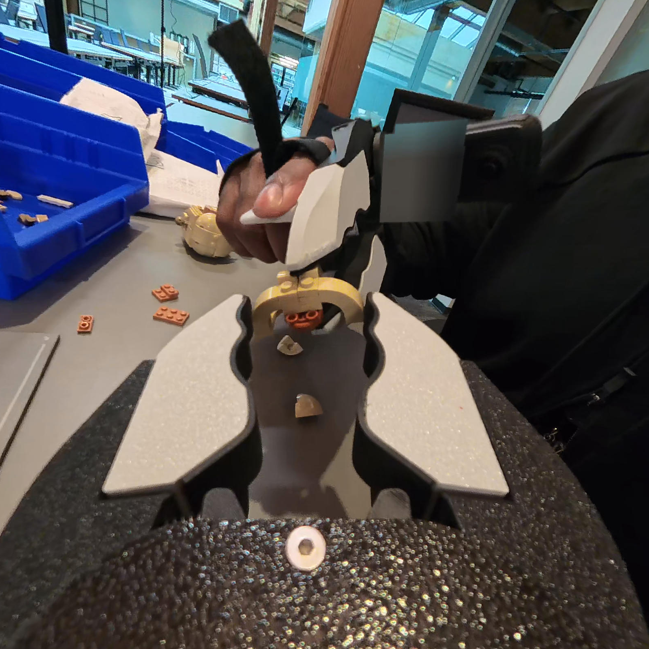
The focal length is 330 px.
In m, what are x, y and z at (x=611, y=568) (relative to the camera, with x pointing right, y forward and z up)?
(0.044, 0.053, -0.038)

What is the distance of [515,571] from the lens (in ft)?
0.160

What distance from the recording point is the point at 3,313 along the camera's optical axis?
217mm

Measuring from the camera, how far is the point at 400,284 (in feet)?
1.368

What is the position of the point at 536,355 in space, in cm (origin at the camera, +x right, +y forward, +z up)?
(19.3, 30.9, -2.7)

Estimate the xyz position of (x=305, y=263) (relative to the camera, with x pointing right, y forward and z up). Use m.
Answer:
(-0.007, 0.126, 0.024)

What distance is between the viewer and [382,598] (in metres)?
0.045

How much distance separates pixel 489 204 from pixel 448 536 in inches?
16.00

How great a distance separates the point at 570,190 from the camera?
313 mm

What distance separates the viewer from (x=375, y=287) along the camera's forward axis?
184 millimetres

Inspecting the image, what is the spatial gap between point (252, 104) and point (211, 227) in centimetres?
23.6

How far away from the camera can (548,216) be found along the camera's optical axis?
327 millimetres

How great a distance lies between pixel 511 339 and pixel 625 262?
0.107 m

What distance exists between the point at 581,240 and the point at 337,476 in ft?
0.944

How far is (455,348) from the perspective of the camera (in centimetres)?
42.4

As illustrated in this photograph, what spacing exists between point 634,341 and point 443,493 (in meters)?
0.272

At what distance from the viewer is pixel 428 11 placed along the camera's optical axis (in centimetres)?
427.8

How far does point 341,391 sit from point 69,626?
22.5cm
